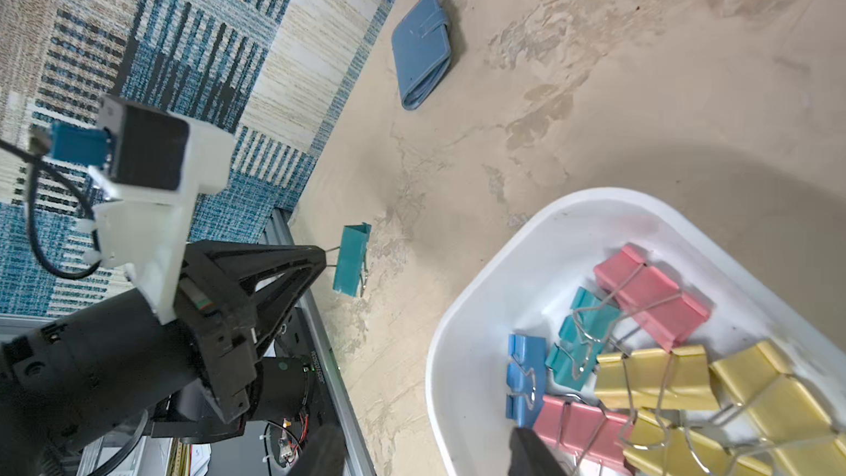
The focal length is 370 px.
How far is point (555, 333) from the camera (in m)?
0.239
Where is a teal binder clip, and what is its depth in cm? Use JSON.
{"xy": [349, 280], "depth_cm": 26.9}
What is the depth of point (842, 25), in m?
0.173
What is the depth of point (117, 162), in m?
0.134
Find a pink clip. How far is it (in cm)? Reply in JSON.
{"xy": [644, 287], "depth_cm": 19.7}
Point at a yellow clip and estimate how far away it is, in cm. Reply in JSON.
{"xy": [826, 467], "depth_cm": 14.1}
